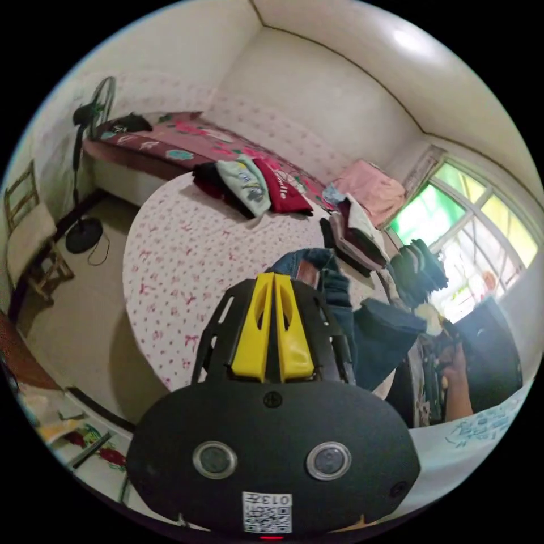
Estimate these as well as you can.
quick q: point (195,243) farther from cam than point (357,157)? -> No.
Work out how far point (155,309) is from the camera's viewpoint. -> 0.242 m.
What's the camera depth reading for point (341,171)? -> 2.204 m.
